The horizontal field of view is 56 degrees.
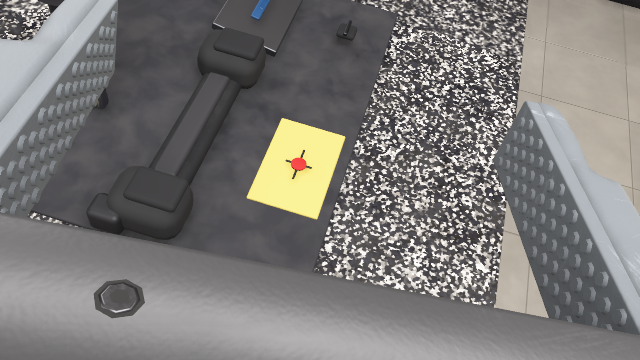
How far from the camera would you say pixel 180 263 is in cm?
6.4

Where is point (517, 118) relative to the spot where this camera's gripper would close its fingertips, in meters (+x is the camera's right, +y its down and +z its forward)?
(0.050, 0.008, 0.003)

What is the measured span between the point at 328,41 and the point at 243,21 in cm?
13.1

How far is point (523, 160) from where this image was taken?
14.6cm

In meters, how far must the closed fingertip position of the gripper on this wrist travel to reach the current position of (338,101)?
0.694

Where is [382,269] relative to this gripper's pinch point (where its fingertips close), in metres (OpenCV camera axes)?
(0.072, 0.127, 0.543)

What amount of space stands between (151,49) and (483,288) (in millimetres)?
556

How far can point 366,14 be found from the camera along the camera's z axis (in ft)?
3.156

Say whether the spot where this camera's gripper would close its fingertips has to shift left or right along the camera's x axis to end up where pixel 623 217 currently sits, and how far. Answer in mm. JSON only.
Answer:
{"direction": "right", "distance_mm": 60}

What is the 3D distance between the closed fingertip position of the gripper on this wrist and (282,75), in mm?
718

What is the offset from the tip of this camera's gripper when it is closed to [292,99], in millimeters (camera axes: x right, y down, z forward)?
(-39, -88, 680)

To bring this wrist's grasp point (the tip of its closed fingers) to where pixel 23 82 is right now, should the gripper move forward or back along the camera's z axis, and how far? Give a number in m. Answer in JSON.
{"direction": "back", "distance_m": 0.048}

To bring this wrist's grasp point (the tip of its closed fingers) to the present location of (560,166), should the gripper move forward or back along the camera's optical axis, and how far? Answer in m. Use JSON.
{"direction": "back", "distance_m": 0.021}

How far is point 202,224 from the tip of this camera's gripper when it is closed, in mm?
565

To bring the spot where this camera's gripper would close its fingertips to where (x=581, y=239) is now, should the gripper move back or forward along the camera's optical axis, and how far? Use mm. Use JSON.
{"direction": "back", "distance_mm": 35}

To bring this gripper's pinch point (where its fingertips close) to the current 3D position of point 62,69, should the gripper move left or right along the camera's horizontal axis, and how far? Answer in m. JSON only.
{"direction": "left", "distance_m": 0.048}

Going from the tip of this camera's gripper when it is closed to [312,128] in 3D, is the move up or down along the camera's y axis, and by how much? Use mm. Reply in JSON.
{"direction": "up", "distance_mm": 45}

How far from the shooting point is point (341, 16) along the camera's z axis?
3.121 ft

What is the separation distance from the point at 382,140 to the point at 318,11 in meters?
0.270

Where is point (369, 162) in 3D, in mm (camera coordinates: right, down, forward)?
(65, -23, 787)
